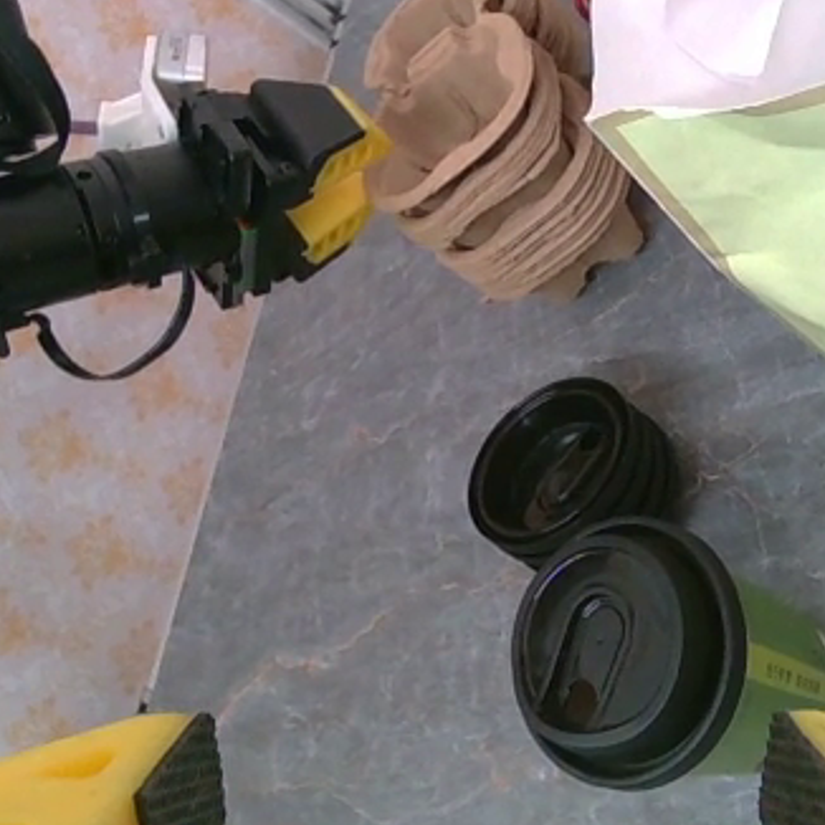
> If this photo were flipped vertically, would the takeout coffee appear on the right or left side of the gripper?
right
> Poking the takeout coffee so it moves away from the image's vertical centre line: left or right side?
left
